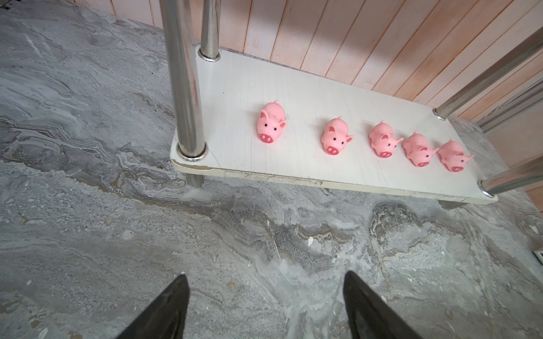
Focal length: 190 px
| gripper tip distance to the pink pig at (383,139) | 25 cm |
| the neighbour pig at (419,152) horizontal side vs hand | right |
| gripper approach distance the neighbour pig at (419,152) | 19 cm |
